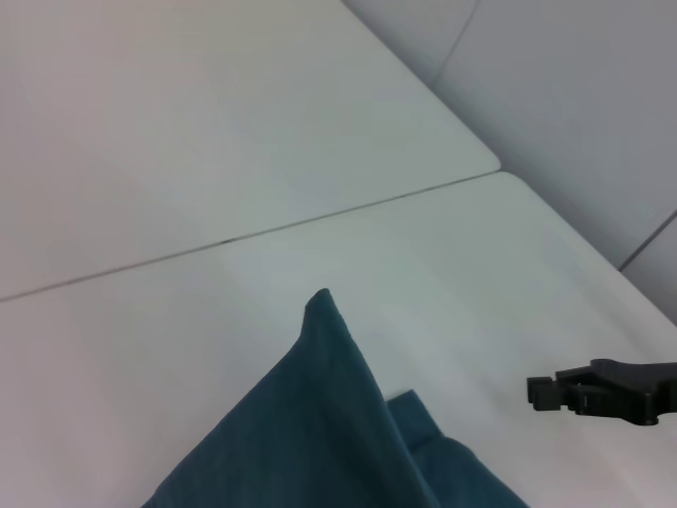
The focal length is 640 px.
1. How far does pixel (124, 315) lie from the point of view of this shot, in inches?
19.8 inches
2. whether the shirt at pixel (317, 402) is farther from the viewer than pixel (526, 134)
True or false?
false
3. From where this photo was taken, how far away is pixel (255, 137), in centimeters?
72.6 centimeters
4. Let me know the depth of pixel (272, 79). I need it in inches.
32.4 inches
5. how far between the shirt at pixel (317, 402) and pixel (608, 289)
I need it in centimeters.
45.2 centimeters
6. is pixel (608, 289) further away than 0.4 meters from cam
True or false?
true
